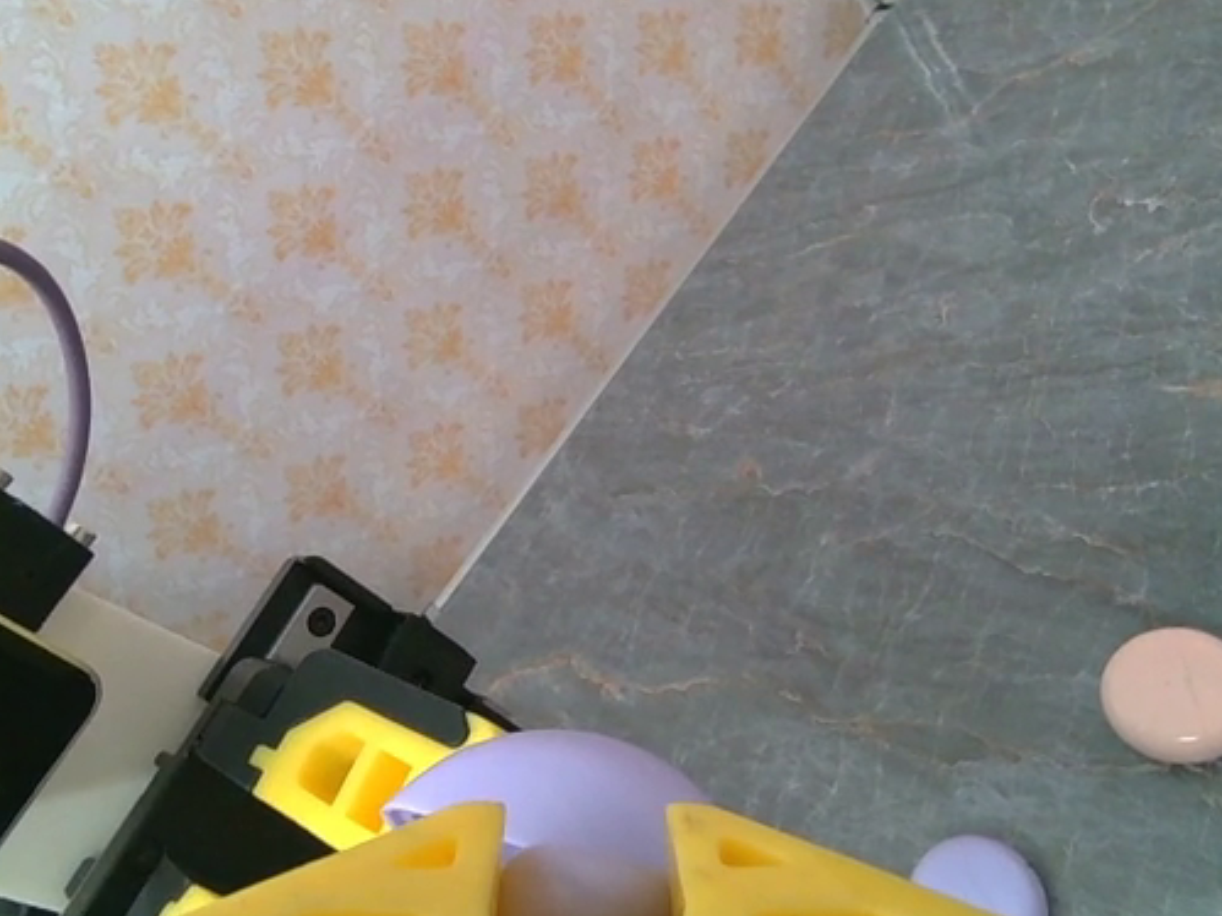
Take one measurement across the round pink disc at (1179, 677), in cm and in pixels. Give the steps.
Actual span ~ 4.8 cm
Edge pixels: (1179, 628), (1179, 762)
Apparent span = 762 - 628 = 134 px
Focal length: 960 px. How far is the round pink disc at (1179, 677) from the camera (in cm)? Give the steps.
Distance = focal length * actual span / apparent span = 960 * 4.8 / 134 = 34.4 cm
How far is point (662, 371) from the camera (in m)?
0.670
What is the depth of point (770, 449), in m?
0.560
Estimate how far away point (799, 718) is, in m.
0.452
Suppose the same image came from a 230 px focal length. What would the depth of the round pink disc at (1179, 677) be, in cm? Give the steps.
Distance = focal length * actual span / apparent span = 230 * 4.8 / 134 = 8.2 cm
